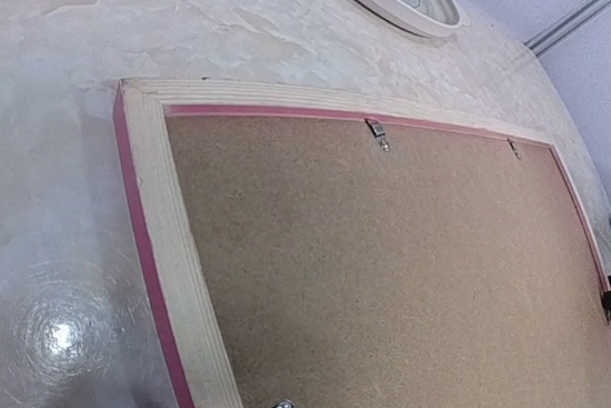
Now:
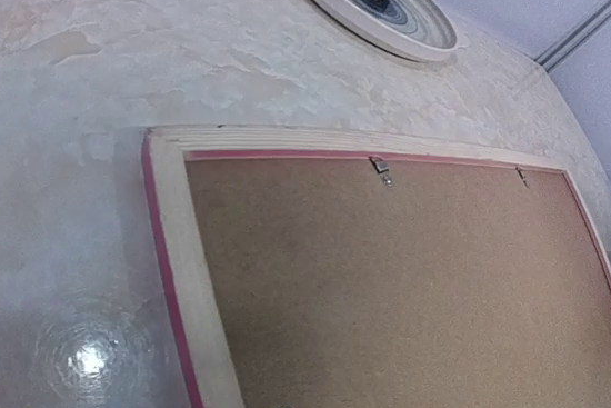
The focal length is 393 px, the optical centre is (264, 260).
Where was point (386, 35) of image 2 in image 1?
[393, 6]
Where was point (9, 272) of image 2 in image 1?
out of view
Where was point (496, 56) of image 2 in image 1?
[490, 37]
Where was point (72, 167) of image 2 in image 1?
[67, 125]
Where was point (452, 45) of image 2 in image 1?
[455, 22]
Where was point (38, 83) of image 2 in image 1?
[27, 34]
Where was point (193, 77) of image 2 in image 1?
[200, 33]
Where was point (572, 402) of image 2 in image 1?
[571, 385]
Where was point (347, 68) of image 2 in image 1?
[354, 36]
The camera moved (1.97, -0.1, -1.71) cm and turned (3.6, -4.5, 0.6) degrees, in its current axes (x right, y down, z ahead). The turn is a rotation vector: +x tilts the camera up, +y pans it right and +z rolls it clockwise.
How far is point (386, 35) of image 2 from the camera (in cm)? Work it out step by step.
In image 1: (393, 6)
Lens distortion: too large to triangulate
Depth ≈ 27.0 cm
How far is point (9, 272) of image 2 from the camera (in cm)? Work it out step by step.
In image 1: out of view, so can't triangulate
Depth ≈ 13.1 cm
